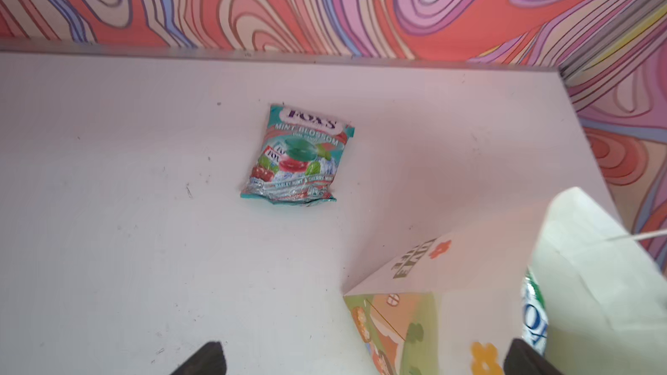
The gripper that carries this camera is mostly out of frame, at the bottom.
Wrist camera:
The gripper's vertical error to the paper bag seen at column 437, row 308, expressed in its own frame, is 2.9in down.
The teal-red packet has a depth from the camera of 15.9in.
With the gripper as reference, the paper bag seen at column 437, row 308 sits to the right.
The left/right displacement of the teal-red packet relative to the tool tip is 3.5in left.
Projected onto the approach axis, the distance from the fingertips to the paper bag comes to 3.6in.
